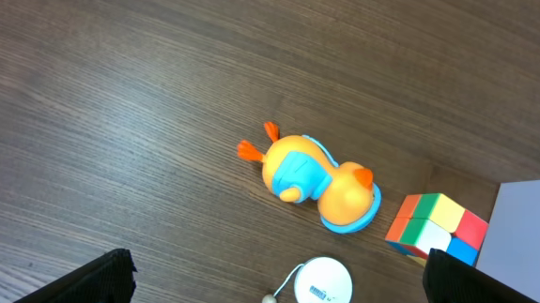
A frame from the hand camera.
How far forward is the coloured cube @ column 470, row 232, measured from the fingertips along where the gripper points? 11.9cm
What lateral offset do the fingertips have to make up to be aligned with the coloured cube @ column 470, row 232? 15.3cm right
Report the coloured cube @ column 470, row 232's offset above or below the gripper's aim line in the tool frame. 8.8cm down
